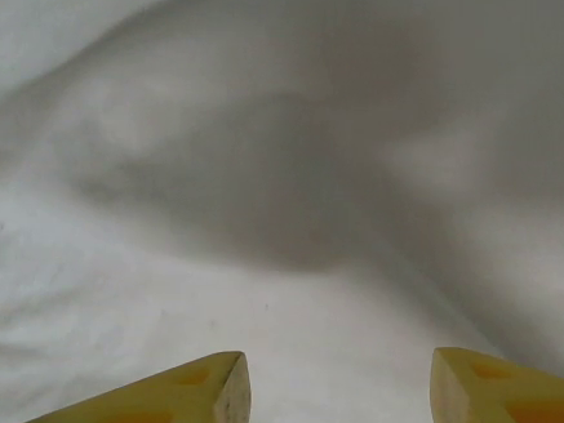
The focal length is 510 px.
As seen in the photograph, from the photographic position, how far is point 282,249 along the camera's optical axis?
137 mm

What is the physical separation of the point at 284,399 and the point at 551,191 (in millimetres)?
92

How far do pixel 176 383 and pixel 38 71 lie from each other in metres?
0.107

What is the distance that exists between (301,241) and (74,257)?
2.77 inches

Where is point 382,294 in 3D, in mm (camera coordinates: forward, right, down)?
(131, 26, 22)

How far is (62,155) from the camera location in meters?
0.150

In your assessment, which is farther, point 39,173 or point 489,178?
point 39,173

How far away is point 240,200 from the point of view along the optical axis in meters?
0.137

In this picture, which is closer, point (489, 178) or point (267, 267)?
point (489, 178)

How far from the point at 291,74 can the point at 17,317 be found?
0.117 meters

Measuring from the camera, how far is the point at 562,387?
7.1 centimetres

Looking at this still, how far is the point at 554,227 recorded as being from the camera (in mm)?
115

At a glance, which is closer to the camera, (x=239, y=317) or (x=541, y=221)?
(x=541, y=221)

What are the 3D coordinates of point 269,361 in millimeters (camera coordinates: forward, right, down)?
(146, -3, 42)

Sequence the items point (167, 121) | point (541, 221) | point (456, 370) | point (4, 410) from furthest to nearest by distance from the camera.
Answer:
point (4, 410)
point (167, 121)
point (541, 221)
point (456, 370)

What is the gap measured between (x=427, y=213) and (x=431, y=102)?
27mm

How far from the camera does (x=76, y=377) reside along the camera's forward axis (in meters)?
0.167

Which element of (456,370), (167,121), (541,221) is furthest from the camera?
(167,121)

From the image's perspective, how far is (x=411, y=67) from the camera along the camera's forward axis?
116 mm

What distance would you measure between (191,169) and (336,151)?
0.132 ft

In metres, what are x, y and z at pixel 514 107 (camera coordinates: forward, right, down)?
(0.111, 0.054, -0.024)

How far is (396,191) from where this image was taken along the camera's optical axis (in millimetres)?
124

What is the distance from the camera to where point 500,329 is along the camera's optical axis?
0.407 ft
